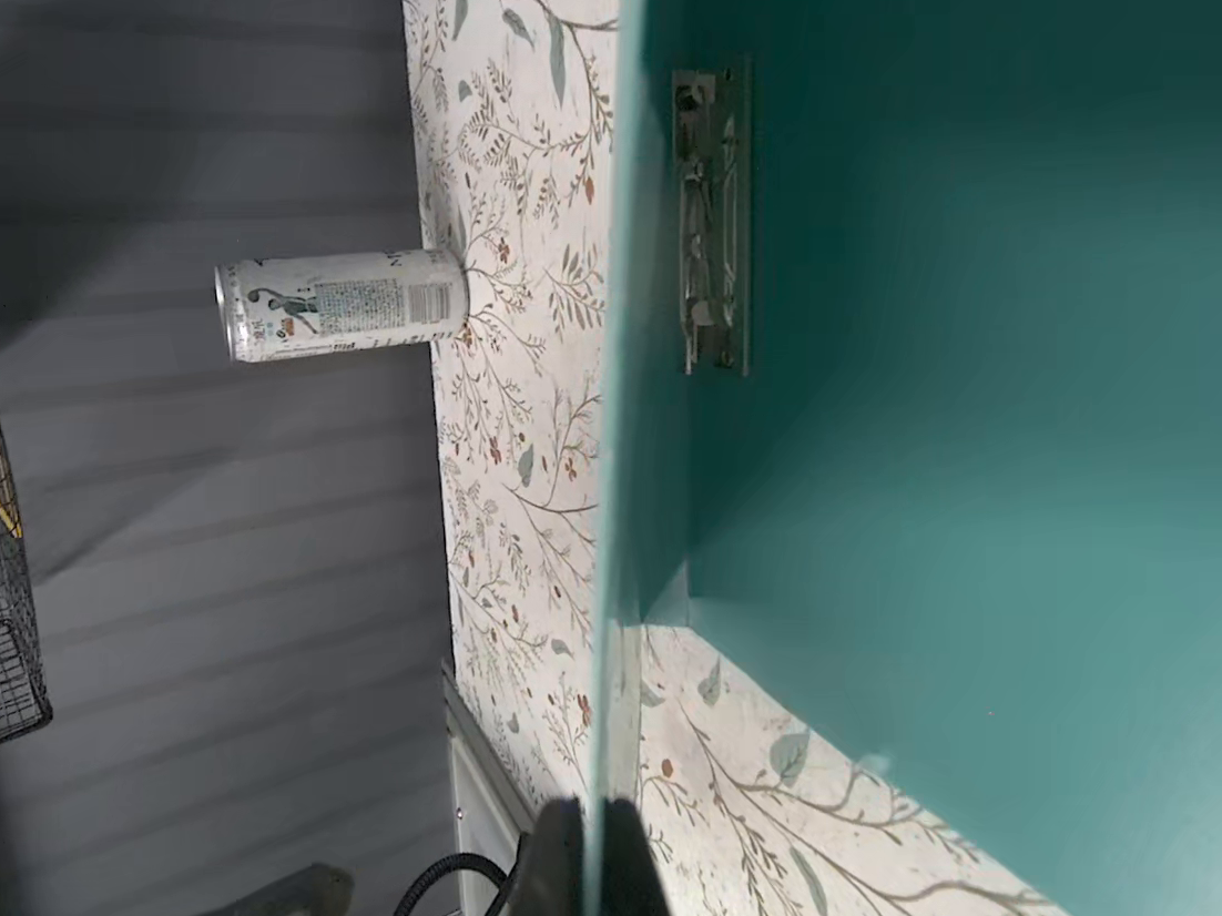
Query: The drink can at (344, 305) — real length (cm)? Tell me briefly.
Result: Looks like 14.5 centimetres.
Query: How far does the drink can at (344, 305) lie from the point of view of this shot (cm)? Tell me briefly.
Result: 45.2 centimetres, roughly.
